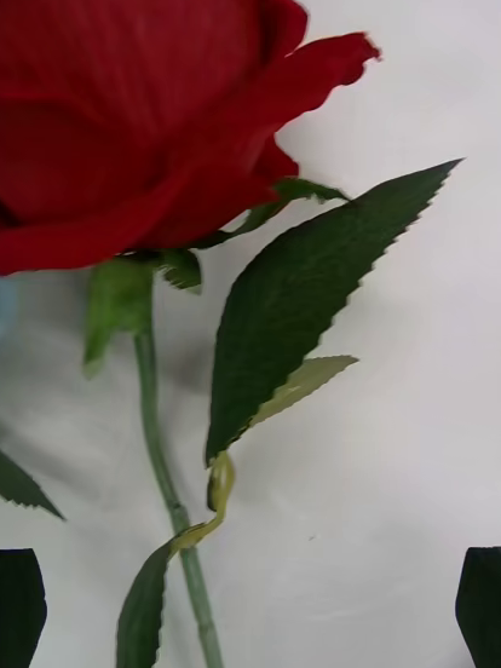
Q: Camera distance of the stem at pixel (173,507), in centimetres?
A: About 15.4 centimetres.
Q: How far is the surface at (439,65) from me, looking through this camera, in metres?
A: About 0.137 metres.
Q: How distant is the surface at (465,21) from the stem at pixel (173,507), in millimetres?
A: About 171 millimetres.
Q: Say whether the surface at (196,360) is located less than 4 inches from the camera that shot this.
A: No.
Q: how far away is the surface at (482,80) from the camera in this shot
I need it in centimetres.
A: About 14.0 centimetres.
